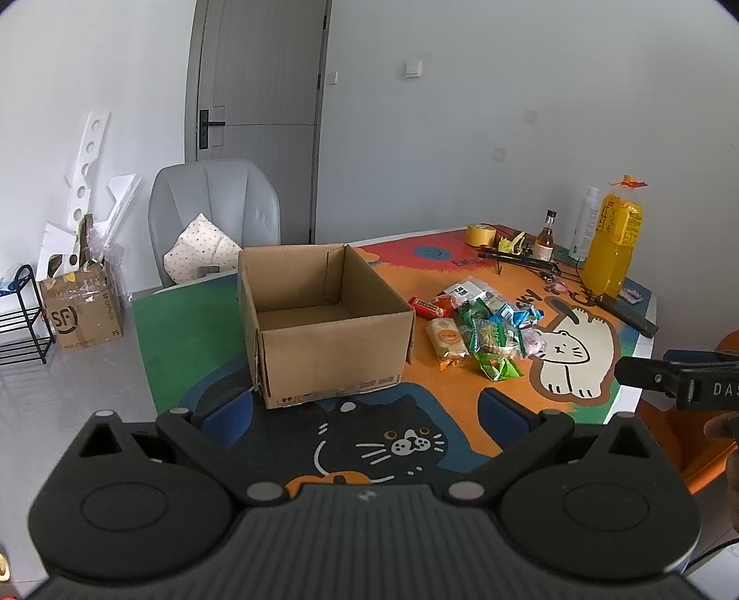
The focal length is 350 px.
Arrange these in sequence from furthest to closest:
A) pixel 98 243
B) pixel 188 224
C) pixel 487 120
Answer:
pixel 98 243 → pixel 487 120 → pixel 188 224

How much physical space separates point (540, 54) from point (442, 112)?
0.522 m

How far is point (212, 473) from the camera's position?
62mm

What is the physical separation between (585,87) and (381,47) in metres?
1.092

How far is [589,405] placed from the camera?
14.32 inches

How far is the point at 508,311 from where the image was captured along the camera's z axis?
0.467 meters

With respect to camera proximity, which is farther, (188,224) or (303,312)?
(188,224)

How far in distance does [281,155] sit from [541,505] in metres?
2.225

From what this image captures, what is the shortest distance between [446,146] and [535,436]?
4.819 feet

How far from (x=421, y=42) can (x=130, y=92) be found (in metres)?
1.482

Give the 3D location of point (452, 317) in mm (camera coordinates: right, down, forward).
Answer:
(134, 12, 523)

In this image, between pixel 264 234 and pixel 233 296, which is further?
pixel 264 234

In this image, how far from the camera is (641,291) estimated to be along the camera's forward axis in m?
0.760

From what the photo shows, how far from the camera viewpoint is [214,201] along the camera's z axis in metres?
1.082

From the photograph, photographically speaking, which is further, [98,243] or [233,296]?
[98,243]

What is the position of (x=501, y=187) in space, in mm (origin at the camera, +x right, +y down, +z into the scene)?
(515, -463, 1179)

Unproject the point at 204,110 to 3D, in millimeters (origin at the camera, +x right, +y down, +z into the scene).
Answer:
(-894, -1108, 1525)

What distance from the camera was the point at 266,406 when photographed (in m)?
0.325

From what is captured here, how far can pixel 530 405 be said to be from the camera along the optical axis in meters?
0.364

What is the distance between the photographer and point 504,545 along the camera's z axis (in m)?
0.043

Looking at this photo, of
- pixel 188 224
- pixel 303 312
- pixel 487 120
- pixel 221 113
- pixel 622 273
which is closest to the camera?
pixel 303 312

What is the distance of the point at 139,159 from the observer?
4.645 feet

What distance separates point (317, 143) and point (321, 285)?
74.72 inches
